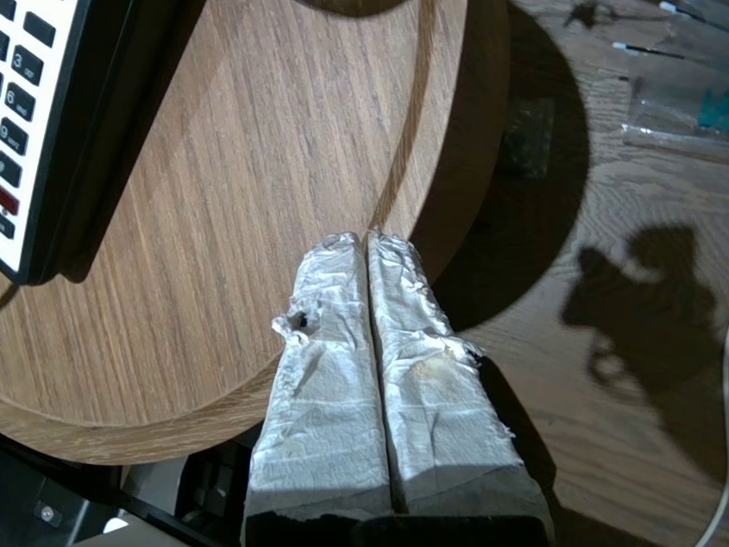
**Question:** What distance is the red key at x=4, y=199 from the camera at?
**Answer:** about 23 cm

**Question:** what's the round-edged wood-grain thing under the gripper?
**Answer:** a table

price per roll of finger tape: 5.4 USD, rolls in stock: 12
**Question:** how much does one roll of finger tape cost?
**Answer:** 5.4 USD

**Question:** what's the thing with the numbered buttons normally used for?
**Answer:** entering numbers

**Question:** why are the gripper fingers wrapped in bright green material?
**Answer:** They aren't green, the wrapping is white.

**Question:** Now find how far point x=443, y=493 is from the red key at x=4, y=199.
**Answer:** about 24 cm

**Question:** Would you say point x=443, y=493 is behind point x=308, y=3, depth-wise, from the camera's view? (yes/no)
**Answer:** no

